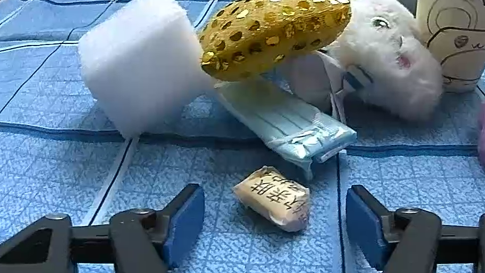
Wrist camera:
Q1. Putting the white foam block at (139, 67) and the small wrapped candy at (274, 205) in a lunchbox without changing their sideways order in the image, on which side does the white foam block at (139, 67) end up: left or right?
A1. left

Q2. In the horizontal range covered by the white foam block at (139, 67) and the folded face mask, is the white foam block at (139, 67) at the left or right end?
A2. left

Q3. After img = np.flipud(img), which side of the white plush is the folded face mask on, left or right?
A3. left

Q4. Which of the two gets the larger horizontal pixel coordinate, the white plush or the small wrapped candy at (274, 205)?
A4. the white plush

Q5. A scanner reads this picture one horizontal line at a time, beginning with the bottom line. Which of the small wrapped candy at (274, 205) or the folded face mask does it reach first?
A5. the small wrapped candy

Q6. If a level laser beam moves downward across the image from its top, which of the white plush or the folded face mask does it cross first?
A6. the white plush

